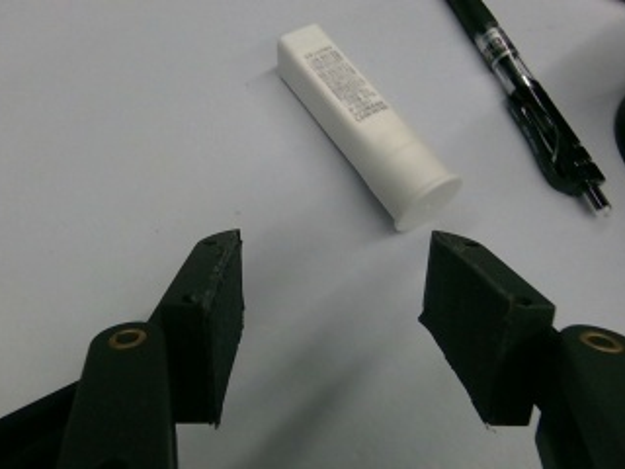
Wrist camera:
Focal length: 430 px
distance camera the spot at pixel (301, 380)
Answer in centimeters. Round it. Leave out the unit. 13
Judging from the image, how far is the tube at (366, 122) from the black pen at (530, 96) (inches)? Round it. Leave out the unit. 3
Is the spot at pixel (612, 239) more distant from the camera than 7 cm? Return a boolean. true
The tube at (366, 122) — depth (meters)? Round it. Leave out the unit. 0.15
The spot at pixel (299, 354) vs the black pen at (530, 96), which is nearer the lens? spot at pixel (299, 354)
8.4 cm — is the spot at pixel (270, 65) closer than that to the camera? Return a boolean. false
